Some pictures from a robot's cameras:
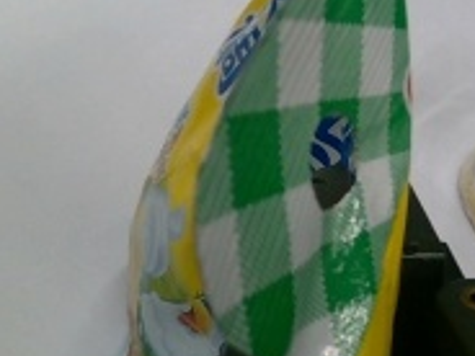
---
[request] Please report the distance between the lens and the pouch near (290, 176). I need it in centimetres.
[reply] 6.9 centimeters
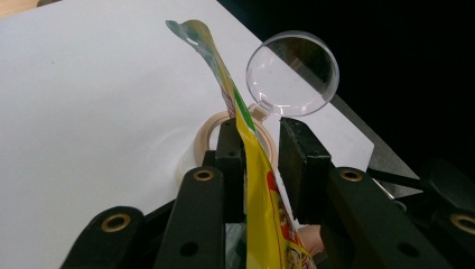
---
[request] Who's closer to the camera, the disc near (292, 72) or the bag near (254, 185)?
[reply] the bag
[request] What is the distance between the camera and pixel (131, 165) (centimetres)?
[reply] 26.9 centimeters
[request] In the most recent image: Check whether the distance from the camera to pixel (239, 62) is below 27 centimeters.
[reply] no
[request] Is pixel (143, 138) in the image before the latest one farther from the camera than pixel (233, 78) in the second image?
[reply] no
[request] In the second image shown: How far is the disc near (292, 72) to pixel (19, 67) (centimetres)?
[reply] 29.0 centimeters
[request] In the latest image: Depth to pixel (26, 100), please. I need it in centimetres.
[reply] 25.2 centimeters
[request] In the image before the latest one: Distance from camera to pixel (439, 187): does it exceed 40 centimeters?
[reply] no
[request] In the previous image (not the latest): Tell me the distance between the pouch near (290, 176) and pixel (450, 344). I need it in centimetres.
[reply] 2.9 centimeters
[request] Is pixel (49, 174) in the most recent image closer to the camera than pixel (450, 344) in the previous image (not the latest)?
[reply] no
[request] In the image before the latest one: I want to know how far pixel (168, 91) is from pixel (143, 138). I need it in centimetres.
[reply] 3.1 centimeters
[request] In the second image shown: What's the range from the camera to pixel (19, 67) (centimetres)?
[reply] 26.3 centimeters
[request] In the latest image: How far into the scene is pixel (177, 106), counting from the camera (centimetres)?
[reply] 32.4 centimeters
